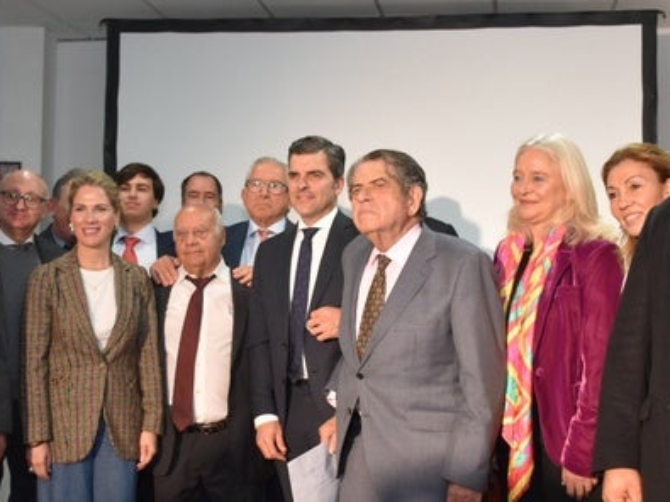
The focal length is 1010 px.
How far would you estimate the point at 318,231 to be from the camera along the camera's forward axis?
3.53m

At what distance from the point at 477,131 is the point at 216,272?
2.89m

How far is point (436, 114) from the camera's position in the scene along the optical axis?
6.09m

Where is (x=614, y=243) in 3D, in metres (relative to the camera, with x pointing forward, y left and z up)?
(2.94, -0.80, 0.02)

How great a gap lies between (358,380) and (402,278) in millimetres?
325

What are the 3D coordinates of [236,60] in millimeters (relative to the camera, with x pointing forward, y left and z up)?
(6208, 610, 1182)

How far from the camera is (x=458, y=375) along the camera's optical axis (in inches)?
114

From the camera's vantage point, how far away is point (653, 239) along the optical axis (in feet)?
7.80

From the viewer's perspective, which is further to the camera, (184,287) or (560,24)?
(560,24)

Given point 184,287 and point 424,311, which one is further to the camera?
point 184,287

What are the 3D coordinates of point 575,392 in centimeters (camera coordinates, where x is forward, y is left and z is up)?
(288, -67, -40)

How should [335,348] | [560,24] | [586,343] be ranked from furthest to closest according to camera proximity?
[560,24]
[335,348]
[586,343]

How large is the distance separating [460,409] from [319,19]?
3798 millimetres

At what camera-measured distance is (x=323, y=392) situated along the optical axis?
3.32 m

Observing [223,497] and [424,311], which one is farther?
[223,497]

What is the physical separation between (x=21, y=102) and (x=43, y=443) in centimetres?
379

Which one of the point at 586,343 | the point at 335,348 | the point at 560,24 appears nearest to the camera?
the point at 586,343

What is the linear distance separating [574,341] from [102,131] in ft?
15.4

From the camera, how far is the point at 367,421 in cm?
294

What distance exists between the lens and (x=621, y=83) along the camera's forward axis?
5964 mm

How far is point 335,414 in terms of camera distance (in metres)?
3.25

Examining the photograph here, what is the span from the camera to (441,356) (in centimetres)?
289

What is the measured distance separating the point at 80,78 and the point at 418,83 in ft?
7.83
